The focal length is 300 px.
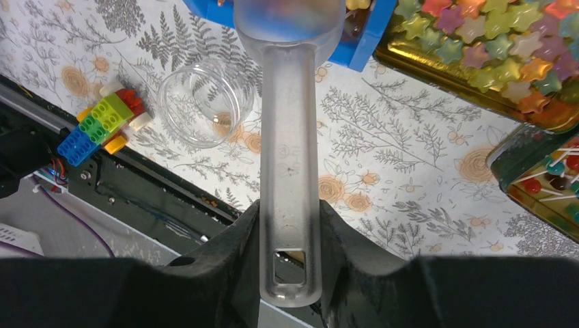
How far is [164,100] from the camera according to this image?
1.205ft

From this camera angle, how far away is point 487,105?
241mm

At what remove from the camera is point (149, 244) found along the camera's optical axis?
52.1 cm

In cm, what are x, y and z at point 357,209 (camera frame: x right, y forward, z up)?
(8.4, 38.1, -5.4)

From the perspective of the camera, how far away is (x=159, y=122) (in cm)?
38.6

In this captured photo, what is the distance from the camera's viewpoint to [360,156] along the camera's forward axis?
0.34 metres

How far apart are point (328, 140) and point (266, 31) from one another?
0.22 meters

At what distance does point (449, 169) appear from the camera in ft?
1.07

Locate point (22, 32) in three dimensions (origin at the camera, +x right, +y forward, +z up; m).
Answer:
(-0.337, 0.365, 0.168)

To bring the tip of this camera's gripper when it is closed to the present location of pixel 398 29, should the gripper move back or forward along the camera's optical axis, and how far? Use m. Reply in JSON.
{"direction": "forward", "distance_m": 0.115}

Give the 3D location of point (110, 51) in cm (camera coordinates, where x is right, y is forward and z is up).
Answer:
(-21.8, 35.0, 13.9)

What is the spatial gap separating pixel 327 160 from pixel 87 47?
1.054 ft

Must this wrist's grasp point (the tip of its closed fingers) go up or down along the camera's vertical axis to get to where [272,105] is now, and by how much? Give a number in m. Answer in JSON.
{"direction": "up", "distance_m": 0.045}

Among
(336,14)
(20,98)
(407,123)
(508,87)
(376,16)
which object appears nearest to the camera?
(336,14)

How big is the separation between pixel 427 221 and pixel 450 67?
0.615 feet

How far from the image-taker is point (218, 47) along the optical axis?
12.49 inches

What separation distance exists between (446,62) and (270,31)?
19.9 cm

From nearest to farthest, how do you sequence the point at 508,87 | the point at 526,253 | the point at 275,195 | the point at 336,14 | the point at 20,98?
1. the point at 275,195
2. the point at 336,14
3. the point at 508,87
4. the point at 526,253
5. the point at 20,98

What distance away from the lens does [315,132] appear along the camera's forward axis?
0.424 feet

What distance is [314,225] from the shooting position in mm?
120

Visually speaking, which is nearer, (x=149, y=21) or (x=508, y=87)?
(x=508, y=87)

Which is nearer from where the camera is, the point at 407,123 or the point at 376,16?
the point at 376,16

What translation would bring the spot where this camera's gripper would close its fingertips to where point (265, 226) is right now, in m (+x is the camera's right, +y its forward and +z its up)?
(-0.010, -0.029, -0.006)

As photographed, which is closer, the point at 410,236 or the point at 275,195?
the point at 275,195

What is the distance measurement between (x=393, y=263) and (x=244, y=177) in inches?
13.45

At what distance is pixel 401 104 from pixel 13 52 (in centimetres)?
49.2

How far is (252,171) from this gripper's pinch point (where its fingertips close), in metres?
0.25
